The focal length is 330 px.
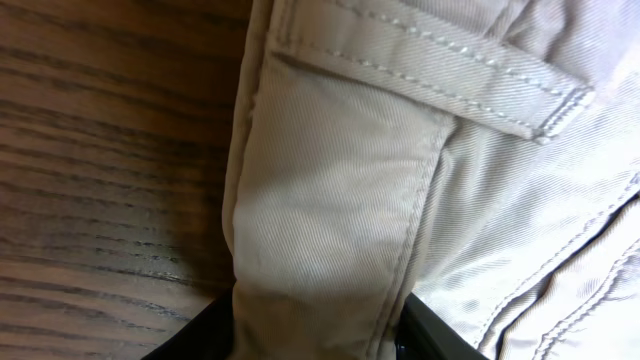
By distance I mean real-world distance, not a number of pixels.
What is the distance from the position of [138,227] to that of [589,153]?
130 millimetres

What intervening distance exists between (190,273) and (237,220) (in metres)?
0.029

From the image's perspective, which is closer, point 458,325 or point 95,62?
point 95,62

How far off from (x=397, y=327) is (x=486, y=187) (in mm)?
46

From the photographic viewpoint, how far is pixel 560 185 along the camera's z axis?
0.099 m

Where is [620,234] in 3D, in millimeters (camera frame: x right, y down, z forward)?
(105, 19, 113)

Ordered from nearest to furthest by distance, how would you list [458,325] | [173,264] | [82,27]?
1. [82,27]
2. [173,264]
3. [458,325]

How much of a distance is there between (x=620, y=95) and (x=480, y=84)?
48mm

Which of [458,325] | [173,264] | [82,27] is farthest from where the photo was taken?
[458,325]

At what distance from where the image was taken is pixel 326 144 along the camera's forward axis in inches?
2.81

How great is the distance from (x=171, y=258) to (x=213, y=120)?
0.131ft

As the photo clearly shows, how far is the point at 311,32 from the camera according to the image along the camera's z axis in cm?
6.7

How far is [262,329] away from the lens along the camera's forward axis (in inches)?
3.17

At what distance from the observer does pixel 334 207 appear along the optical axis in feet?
0.243

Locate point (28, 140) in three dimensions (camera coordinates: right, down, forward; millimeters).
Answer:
(-66, -9, 73)

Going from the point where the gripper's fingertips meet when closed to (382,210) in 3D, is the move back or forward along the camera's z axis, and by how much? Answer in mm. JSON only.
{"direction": "back", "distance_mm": 18}

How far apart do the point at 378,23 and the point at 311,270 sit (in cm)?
5.6

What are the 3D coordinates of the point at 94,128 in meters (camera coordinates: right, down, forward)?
(-0.053, -0.012, 0.074)

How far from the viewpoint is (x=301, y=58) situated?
0.224ft

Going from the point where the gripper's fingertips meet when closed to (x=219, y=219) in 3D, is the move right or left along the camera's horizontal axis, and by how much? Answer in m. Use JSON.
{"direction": "left", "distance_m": 0.027}

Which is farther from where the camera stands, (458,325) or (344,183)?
(458,325)

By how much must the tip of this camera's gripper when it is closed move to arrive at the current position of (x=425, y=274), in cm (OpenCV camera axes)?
(3.3, -0.5, 0.5)

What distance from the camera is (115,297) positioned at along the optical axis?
89 millimetres

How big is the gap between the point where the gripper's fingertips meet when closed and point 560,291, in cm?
9.3

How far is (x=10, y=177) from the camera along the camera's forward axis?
74 mm

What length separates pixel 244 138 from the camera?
0.074m

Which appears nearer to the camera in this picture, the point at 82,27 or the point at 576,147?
the point at 82,27
